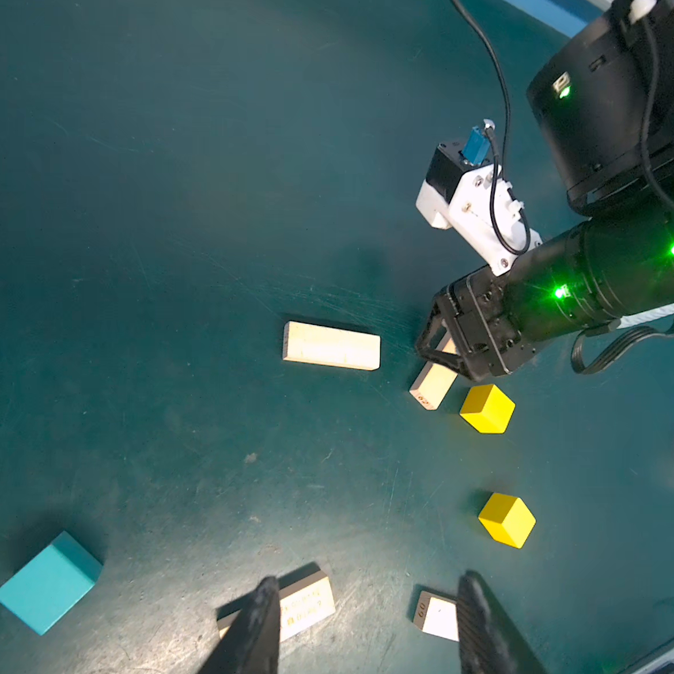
how much further forward from the fingertips to the teal cube
Use a full sentence.

For the fingertips to be even with the teal cube, the arm must advance 2.8 inches.

Test item: indicate whether the teal cube is located left or right of the gripper. Use a full sentence.

To center on the teal cube, the arm must translate left.

